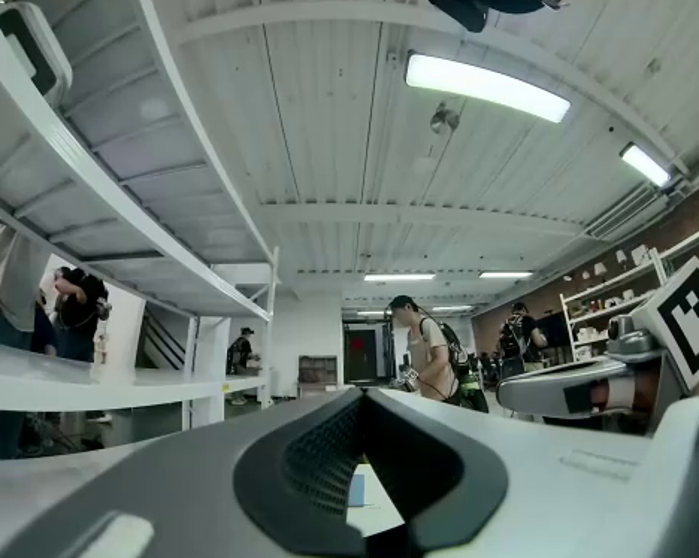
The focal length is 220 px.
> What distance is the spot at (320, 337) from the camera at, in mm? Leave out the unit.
4635
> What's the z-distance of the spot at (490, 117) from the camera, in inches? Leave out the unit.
55.4
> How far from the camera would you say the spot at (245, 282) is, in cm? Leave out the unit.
395.6
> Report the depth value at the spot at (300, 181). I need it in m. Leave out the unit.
2.126
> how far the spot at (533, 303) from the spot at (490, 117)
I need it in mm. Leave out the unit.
4419
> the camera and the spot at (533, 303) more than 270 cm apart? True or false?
True
